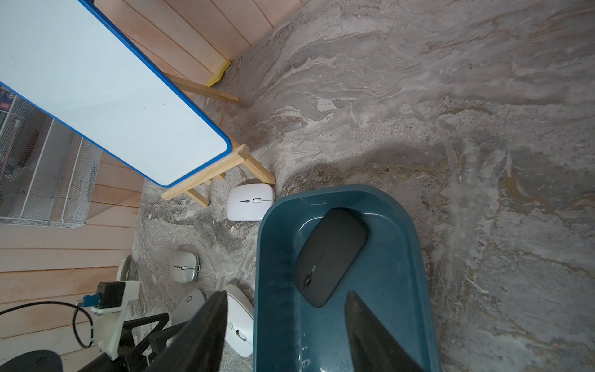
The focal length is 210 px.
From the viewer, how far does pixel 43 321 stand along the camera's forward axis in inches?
21.21

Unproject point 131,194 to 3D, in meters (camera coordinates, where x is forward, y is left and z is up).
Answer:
(0.732, 0.539, -0.038)

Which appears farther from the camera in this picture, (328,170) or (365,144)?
(328,170)

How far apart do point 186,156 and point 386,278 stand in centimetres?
31.0

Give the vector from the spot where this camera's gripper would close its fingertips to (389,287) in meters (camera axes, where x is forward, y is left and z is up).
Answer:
(0.121, -0.108, -0.050)

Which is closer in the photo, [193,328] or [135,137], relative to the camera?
[193,328]

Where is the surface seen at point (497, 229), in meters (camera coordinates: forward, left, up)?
(0.177, -0.182, -0.037)

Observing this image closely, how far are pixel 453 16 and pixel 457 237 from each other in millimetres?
226

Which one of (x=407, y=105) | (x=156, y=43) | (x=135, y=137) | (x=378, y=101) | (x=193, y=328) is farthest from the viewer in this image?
(x=156, y=43)

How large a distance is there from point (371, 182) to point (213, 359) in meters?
0.23

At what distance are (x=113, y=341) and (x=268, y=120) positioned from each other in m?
0.39

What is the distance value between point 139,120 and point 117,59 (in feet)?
0.25

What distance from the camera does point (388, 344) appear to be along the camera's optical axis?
62 mm

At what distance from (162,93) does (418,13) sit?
32.4 cm

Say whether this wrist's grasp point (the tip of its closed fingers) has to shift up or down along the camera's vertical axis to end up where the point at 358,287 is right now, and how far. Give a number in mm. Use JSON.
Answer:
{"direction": "down", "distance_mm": 58}

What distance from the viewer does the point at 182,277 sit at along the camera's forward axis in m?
0.43

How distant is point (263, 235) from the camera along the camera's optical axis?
255 mm

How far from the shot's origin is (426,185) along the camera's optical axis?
0.707 ft

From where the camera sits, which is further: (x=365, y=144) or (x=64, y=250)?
(x=64, y=250)

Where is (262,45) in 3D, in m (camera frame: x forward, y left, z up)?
(0.451, 0.049, 0.279)

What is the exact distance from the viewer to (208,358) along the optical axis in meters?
0.07

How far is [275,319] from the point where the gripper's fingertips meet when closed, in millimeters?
186

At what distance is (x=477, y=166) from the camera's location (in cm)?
19.4

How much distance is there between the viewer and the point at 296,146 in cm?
33.5

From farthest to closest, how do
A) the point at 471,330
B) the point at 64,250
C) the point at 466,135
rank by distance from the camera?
the point at 64,250
the point at 466,135
the point at 471,330

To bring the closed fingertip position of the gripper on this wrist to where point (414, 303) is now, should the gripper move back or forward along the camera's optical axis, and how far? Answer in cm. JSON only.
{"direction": "forward", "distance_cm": 10.4}

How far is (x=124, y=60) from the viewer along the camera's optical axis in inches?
8.71
